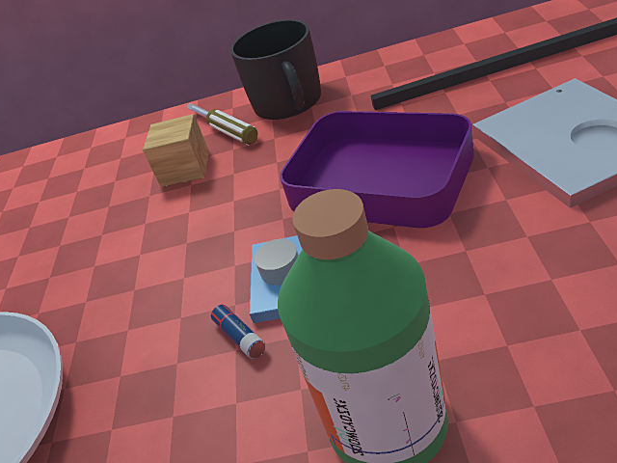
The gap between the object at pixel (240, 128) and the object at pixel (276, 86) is 2.4 cm.
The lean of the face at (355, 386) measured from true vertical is 0 degrees.
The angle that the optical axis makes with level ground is 40 degrees.
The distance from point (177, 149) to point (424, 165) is 22.5 cm.
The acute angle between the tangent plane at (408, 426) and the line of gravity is 0 degrees.
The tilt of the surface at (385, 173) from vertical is 90 degrees.
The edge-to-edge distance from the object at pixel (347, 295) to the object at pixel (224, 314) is 6.2 cm.
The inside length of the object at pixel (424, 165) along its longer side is 13.6 cm.
